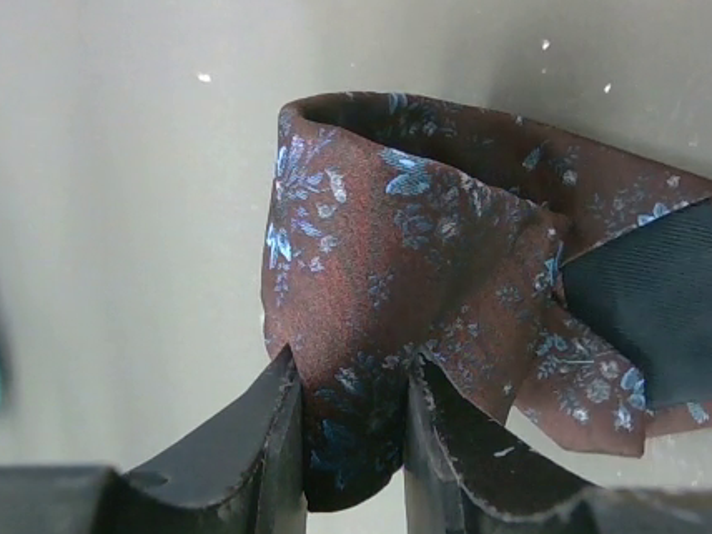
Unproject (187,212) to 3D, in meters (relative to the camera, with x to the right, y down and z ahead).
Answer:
(-0.069, -0.022, 0.266)

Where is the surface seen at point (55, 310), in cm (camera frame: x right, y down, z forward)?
(-15.2, 2.2, 32.6)

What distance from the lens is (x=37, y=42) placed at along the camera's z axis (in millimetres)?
299

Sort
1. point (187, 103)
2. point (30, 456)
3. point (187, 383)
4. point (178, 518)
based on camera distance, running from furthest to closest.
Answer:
1. point (30, 456)
2. point (187, 383)
3. point (187, 103)
4. point (178, 518)

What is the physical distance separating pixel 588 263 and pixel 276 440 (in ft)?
0.39

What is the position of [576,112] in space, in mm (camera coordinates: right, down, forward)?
(61, -43, 181)

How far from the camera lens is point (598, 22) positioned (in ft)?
0.57

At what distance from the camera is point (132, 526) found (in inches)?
1.71

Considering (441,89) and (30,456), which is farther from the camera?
(30,456)

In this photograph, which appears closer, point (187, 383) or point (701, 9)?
point (701, 9)

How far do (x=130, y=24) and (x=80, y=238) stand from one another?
0.336 ft

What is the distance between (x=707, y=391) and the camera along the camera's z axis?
169mm

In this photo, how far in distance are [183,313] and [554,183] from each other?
16.7 centimetres

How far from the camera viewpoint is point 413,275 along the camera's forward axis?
109mm

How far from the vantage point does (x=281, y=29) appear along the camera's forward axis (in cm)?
22.8

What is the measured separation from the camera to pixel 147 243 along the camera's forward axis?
0.28 meters

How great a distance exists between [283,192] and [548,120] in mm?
101

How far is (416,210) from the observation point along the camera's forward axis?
0.347 ft

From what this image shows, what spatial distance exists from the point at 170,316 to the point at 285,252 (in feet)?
0.60

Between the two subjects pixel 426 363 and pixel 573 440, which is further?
pixel 573 440

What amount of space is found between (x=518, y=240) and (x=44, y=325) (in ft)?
0.89

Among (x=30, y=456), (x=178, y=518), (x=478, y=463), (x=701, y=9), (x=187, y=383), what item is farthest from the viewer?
(x=30, y=456)

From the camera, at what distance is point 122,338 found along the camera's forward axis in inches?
11.90
